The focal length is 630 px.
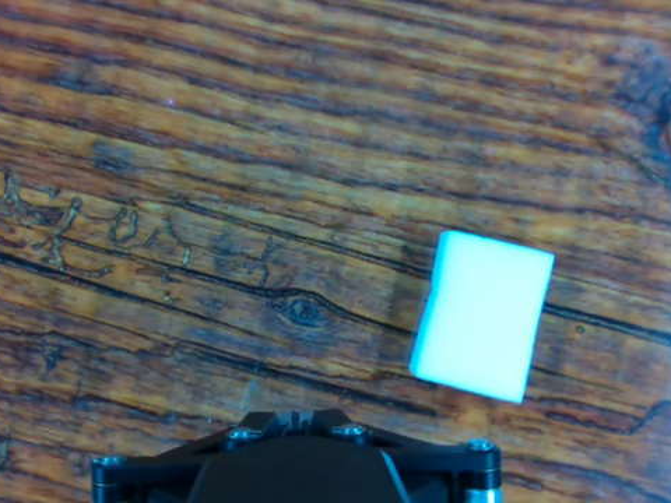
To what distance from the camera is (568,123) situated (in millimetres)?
456

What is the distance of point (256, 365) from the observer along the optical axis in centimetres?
44.0

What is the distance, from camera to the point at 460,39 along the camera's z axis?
17.93 inches

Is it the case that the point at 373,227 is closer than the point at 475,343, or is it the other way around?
the point at 475,343

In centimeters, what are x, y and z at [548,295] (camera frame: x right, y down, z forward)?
(14.8, 3.1, 45.0)

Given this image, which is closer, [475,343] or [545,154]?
[475,343]

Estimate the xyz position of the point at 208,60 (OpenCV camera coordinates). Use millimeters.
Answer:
(-90, -136, 447)

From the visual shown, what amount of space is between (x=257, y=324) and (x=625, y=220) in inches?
10.51

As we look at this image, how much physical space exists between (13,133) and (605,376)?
449 mm

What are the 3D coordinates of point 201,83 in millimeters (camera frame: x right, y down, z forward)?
(-95, -120, 446)

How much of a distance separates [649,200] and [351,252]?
0.21m

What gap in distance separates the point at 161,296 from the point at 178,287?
1.4 cm

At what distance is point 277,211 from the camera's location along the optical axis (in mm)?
445

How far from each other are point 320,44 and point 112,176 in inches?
6.91

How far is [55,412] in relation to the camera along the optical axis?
0.43 metres

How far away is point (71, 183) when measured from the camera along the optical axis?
1.444 ft

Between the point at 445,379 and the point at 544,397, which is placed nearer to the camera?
the point at 445,379

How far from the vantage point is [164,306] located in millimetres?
439

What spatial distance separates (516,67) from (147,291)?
304 millimetres

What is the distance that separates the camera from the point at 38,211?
1.437 ft

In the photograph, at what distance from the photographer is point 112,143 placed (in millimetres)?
443
